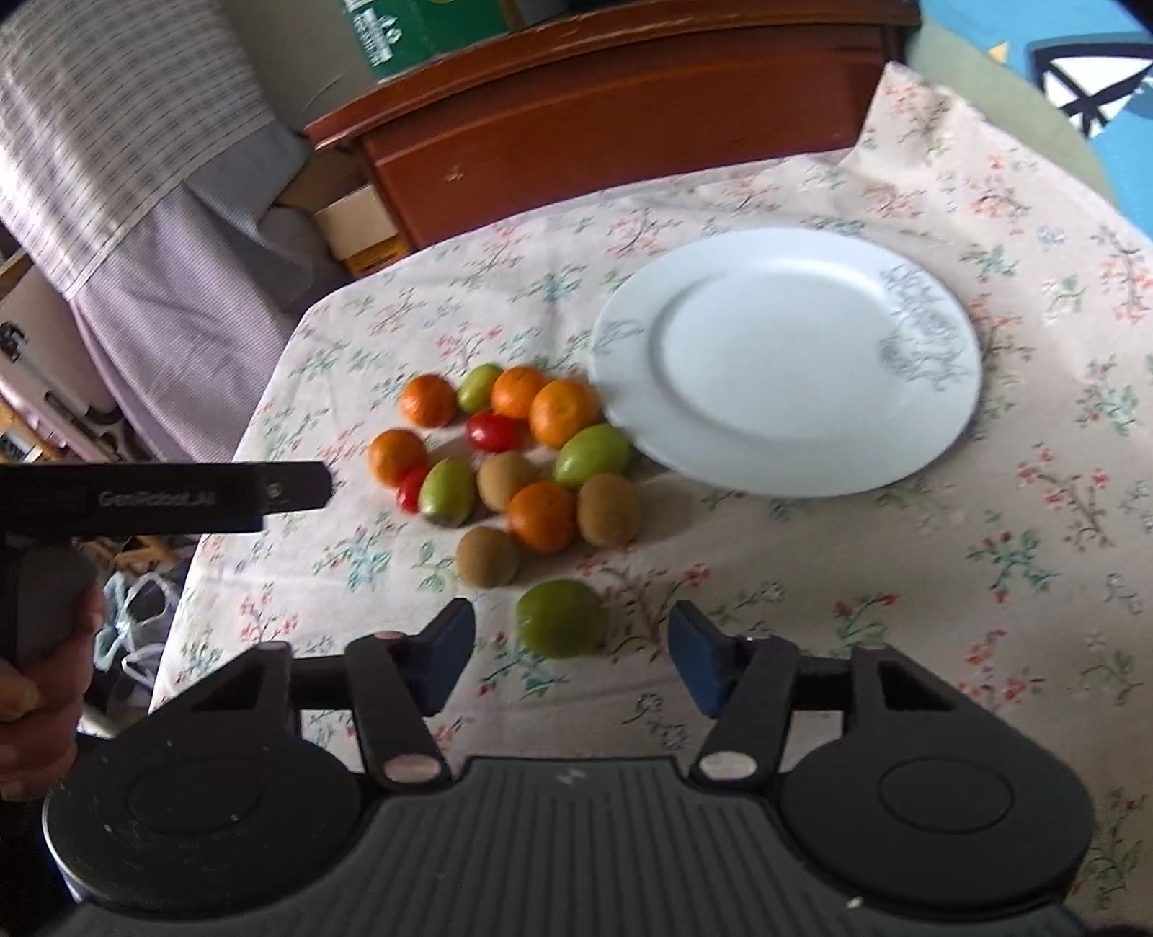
Looking at the lone green fruit, how wide is it? In m, please.
around 0.033m
Length of the straight line joining the plate at (778, 361) and the kiwi at (488, 554)? In m, please.
around 0.167m
Give me the width of the kiwi, please. In m, please.
around 0.027m
